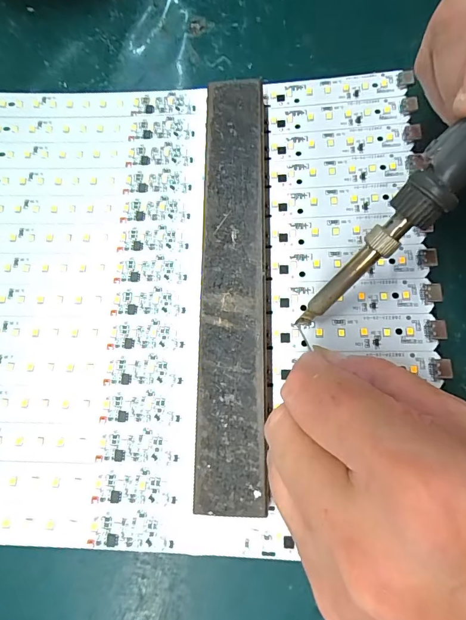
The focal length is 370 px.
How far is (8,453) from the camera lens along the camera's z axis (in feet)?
0.57

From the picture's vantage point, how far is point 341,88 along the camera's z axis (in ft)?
0.68

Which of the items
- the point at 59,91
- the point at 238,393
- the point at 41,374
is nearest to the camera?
the point at 238,393

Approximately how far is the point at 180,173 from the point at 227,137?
0.03m

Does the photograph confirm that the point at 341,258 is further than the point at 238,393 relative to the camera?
Yes

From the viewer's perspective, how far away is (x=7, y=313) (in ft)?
0.62

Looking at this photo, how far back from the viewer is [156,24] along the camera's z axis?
0.23 metres

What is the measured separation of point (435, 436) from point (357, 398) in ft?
0.07

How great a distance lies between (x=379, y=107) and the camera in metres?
0.20

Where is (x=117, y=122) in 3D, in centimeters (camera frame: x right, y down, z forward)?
(-6.7, -10.8, 21.5)

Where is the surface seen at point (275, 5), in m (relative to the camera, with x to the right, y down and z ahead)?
(0.027, -0.195, 0.238)

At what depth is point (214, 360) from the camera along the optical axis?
16.1cm

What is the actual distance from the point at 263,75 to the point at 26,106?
0.14 metres

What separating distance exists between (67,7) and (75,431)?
0.26 meters

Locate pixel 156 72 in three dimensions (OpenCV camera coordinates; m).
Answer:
(-0.047, -0.145, 0.227)

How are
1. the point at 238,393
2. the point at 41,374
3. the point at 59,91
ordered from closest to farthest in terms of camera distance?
the point at 238,393, the point at 41,374, the point at 59,91

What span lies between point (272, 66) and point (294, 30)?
0.102 ft

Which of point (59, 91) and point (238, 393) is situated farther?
point (59, 91)

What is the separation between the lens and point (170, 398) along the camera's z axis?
0.17 metres

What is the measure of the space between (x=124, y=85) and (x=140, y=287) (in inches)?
5.12

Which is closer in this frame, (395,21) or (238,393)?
(238,393)

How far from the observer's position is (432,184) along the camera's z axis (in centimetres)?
13.4

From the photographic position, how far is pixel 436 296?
168mm
